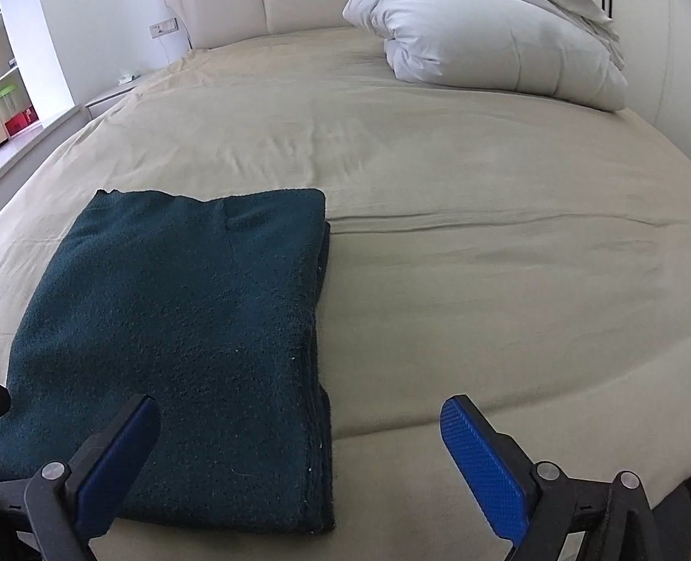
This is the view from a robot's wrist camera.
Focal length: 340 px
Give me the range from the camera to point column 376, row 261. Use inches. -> 8.5 inches.
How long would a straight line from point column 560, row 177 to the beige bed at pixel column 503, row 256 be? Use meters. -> 0.178 meters.
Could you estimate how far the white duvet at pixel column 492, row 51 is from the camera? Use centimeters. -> 41.7 centimeters.
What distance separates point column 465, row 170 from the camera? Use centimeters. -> 30.0 centimeters.
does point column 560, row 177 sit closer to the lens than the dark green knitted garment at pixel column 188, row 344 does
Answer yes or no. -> No.
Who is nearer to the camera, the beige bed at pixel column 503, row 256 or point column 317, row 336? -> Point column 317, row 336.
